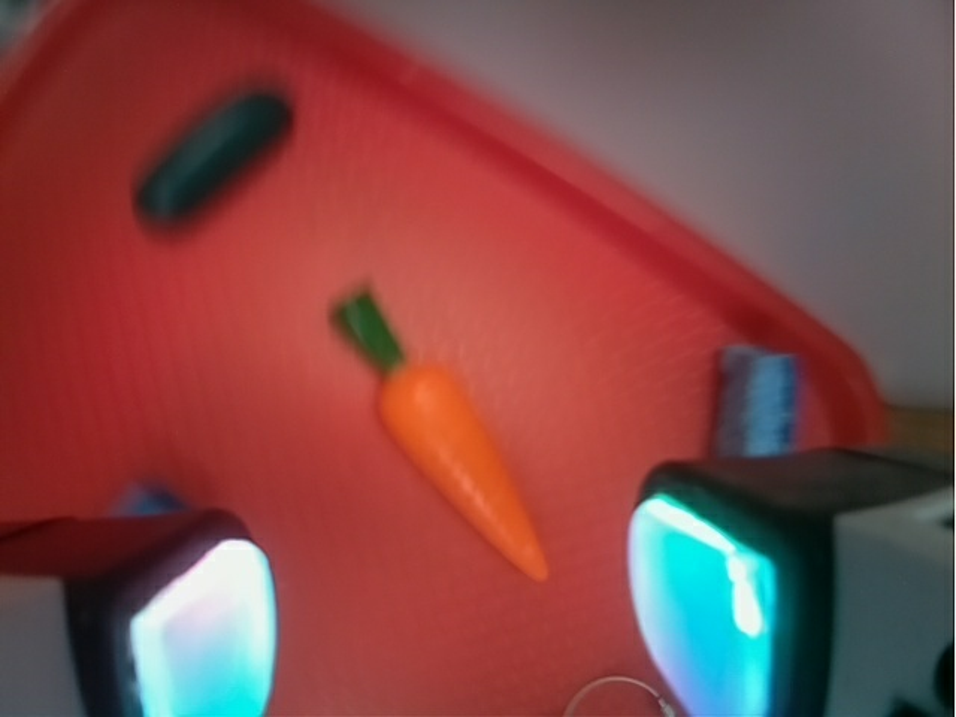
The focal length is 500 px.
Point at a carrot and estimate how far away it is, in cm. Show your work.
Pixel: (429, 417)
Endpoints: (357, 295), (521, 569)
Apparent span = sqrt((521 - 357)^2 + (569 - 295)^2) = 319 px
Physical span ≈ 11.5 cm
Depth = focal length * physical span / apparent span = 500 * 11.5 / 319 = 18.0 cm
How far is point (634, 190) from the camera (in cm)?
20.1
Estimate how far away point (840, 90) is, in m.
0.22
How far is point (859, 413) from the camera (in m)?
0.21
